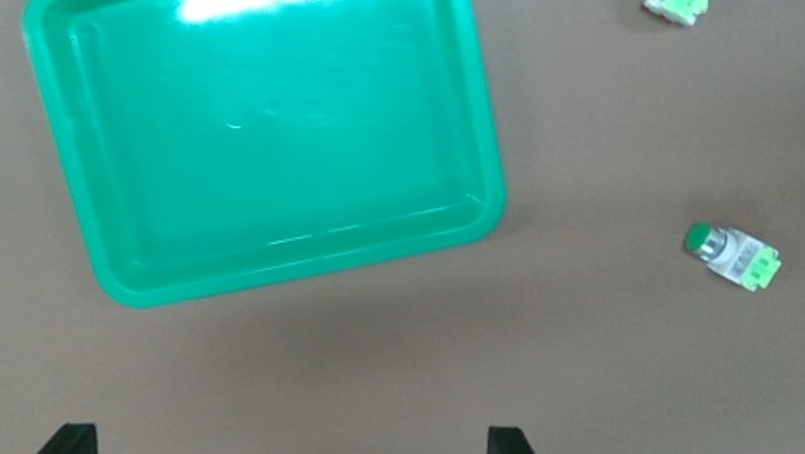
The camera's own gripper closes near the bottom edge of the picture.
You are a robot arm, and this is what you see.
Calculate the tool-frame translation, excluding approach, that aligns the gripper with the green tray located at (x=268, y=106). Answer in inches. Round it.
In the tool frame, pointing the fingers straight at the green tray located at (x=268, y=106) calls for a shift of 2 inches to the left and 4 inches up.
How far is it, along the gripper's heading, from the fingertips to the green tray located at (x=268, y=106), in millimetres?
The green tray located at (x=268, y=106) is 379 millimetres ahead.
